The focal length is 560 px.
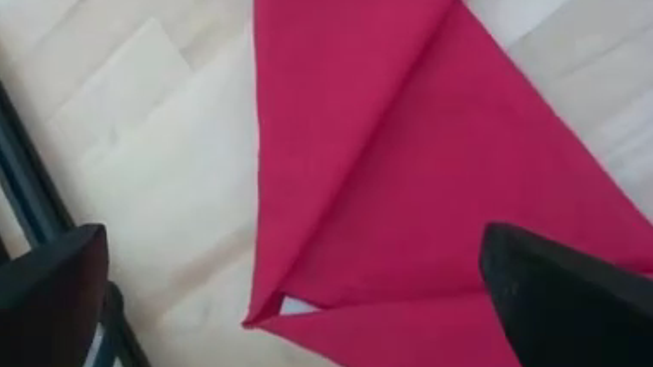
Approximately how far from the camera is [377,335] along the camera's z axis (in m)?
0.250

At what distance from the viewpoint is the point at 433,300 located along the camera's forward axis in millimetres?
245

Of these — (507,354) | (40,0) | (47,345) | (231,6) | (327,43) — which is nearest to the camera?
(47,345)

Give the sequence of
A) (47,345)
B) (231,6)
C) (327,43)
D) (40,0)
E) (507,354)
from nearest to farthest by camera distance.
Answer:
1. (47,345)
2. (507,354)
3. (327,43)
4. (231,6)
5. (40,0)

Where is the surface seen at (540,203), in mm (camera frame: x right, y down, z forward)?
(85, 8, 239)

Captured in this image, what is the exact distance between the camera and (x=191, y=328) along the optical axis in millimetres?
293

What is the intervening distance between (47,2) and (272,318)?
247 mm

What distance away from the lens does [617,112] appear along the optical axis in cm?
23.9

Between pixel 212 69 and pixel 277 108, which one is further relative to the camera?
pixel 212 69

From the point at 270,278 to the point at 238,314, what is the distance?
0.127ft

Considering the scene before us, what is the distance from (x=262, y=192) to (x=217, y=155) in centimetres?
4.2

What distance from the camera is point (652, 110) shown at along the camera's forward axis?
236 mm

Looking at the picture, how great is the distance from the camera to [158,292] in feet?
0.982

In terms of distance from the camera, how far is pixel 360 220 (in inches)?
10.19

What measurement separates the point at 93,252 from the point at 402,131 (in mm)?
180

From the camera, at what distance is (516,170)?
24.2 cm

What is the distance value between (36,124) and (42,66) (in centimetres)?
3.8

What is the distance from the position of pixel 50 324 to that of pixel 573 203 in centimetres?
20.9

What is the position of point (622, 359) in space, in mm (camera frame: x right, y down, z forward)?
(38, 23, 79)

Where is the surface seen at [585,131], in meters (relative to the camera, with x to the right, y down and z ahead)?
(0.104, -0.022, 0.243)

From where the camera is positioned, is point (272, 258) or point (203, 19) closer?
point (272, 258)

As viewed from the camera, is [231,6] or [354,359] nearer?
[354,359]

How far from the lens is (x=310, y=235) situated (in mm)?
257
